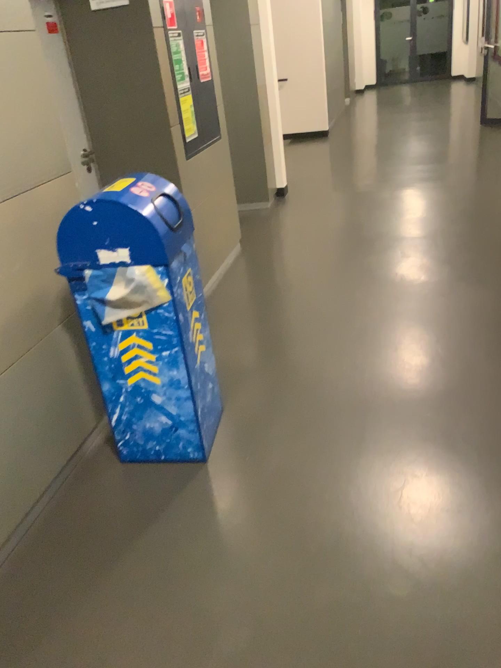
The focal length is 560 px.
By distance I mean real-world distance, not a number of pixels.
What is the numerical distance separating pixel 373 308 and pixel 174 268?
5.19 ft

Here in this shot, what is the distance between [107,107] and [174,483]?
220cm

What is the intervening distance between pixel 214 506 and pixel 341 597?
56 cm

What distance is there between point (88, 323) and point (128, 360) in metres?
0.19

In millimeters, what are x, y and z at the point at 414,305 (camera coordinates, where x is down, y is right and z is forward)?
(-121, 932, 3148)

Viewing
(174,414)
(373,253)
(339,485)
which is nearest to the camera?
(339,485)

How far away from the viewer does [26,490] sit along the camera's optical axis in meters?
1.97

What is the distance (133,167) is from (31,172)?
1409 millimetres

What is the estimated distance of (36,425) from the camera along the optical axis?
80.0 inches

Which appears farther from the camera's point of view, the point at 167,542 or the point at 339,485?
the point at 339,485

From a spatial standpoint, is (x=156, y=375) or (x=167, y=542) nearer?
(x=167, y=542)

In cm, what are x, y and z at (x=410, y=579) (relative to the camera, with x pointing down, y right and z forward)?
(74, 47, 163)

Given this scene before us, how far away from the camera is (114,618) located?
5.36ft

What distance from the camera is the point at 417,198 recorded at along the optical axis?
499cm

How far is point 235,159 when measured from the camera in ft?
16.3

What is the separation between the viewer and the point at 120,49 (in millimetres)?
3041

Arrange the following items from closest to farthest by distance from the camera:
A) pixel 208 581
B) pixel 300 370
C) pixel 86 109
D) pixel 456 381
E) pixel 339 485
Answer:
pixel 208 581 → pixel 339 485 → pixel 456 381 → pixel 300 370 → pixel 86 109

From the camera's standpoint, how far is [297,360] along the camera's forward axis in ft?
9.16

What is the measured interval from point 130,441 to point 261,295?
1563 millimetres

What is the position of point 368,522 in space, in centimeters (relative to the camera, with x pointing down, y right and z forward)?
(64, 39, 184)

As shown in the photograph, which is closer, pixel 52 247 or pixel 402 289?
pixel 52 247

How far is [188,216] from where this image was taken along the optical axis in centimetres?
202

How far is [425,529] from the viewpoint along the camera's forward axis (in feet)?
5.84
